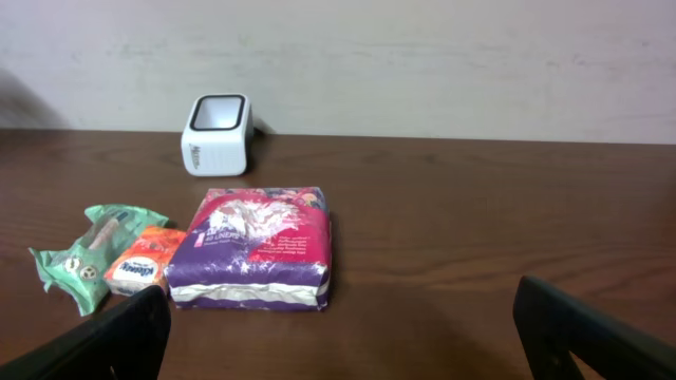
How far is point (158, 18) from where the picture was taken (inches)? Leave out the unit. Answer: 20.8
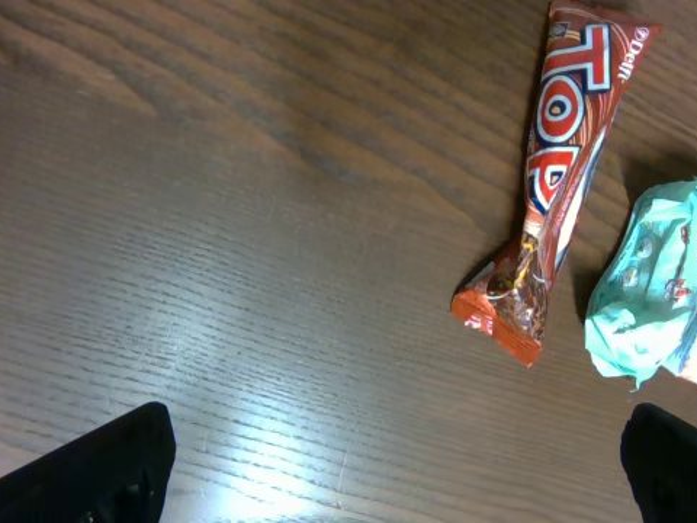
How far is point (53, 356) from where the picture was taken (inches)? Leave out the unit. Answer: 9.6
